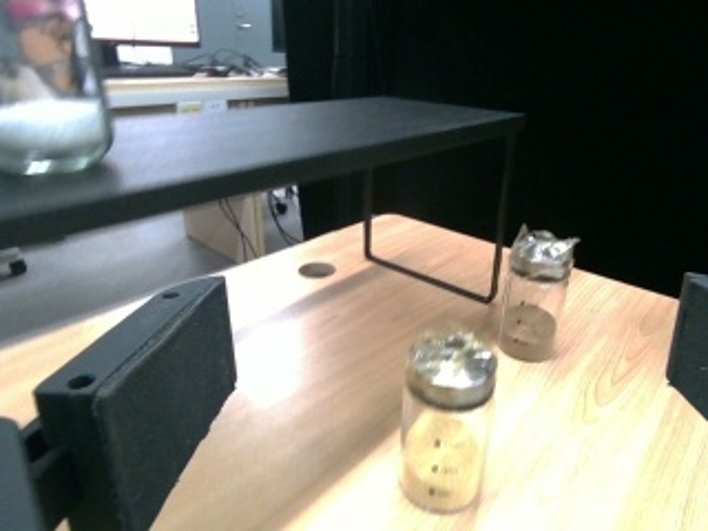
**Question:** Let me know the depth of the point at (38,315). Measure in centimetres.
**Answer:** 173.3 cm.

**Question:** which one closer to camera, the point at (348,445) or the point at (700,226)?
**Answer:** The point at (348,445).

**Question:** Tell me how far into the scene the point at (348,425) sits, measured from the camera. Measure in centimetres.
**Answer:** 39.3 cm.

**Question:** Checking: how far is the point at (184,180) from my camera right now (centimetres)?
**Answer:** 25.2 cm.

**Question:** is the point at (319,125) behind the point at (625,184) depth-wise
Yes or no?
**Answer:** No.

